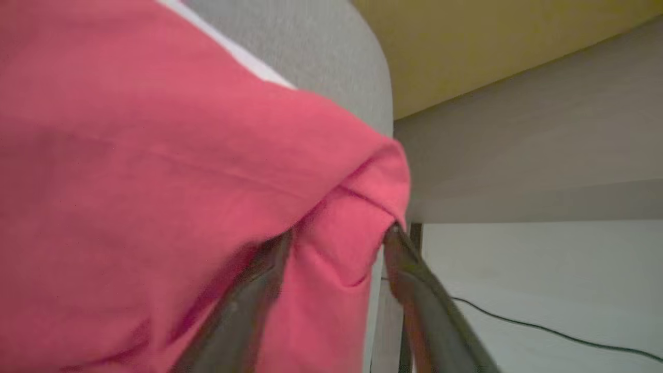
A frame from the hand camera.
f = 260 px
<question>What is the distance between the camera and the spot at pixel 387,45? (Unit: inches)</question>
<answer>13.7</answer>
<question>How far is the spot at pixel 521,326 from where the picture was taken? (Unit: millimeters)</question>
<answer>536</answer>
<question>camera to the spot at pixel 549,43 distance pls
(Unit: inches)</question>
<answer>12.3</answer>
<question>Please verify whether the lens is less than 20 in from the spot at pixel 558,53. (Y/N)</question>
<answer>Y</answer>
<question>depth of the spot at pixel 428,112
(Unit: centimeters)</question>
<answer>52.7</answer>
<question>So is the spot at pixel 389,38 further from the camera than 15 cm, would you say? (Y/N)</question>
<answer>Y</answer>
